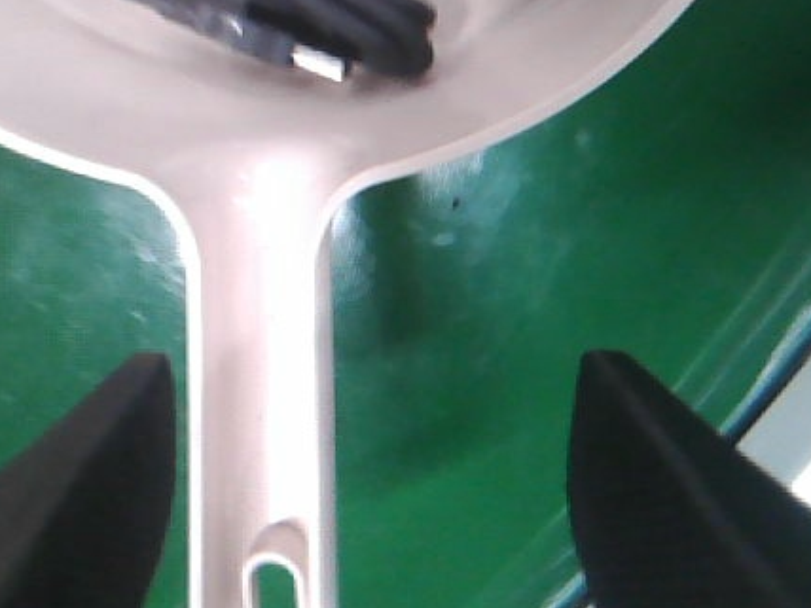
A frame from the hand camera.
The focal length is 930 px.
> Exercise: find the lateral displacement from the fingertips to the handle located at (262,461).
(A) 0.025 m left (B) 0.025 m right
(A) 0.025 m left
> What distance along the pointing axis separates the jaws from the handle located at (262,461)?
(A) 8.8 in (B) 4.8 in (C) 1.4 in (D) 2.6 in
(D) 2.6 in
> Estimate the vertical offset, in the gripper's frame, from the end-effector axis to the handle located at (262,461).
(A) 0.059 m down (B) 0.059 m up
(A) 0.059 m down
